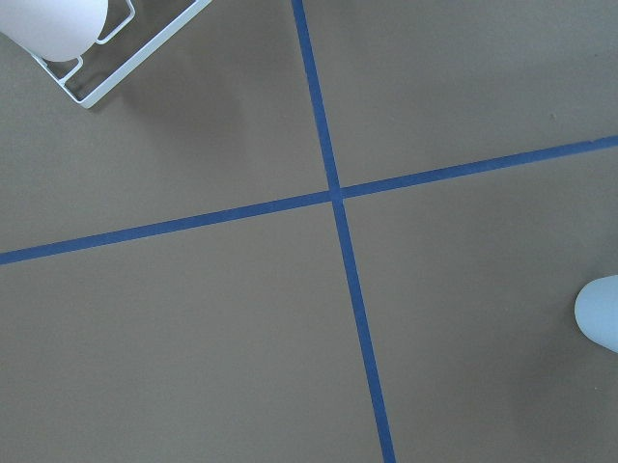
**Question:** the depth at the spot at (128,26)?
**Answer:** About 407 mm.

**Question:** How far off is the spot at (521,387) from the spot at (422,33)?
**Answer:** About 326 mm.

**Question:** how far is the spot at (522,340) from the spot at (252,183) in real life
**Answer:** About 272 mm.

